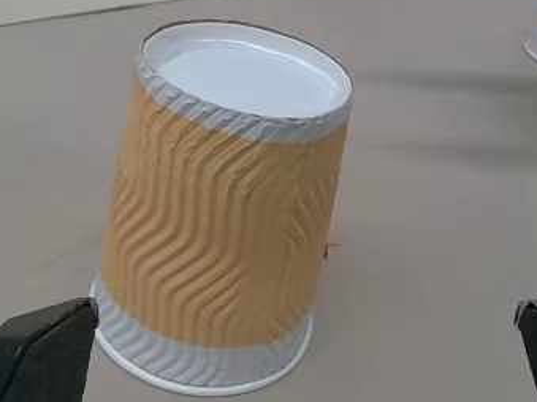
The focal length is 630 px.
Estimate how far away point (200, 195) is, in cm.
15.2
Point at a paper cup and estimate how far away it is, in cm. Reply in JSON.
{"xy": [233, 136], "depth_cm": 14.4}
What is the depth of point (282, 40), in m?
0.169
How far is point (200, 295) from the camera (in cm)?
16.7
